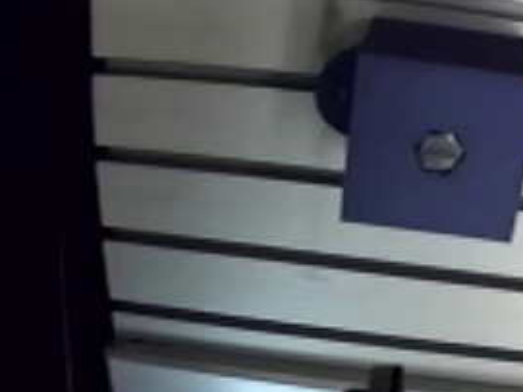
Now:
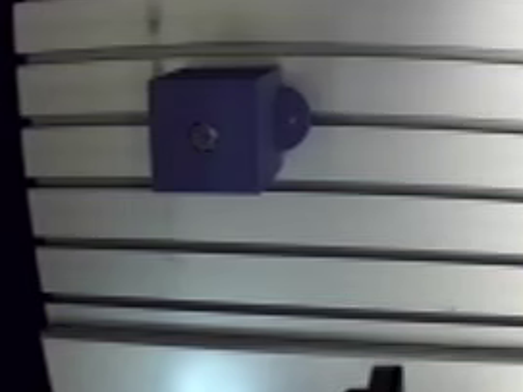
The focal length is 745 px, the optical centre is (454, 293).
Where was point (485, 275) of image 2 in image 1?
out of view
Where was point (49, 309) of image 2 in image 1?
[118, 321]
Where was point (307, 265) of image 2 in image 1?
[500, 299]
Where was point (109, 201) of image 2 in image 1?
[222, 190]
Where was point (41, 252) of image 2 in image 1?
[111, 246]
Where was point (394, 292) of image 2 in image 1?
out of view
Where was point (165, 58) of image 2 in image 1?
out of view
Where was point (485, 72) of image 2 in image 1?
out of view
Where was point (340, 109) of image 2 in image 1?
out of view
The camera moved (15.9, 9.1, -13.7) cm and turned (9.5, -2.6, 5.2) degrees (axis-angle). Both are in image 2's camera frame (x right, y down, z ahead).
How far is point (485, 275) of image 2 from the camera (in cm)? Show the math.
In image 1: out of view, so can't triangulate
Depth by eye: about 55.8 cm
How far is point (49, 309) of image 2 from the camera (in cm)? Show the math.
In image 1: (118, 321)
Lens distortion: too large to triangulate
Depth by eye: about 56.3 cm
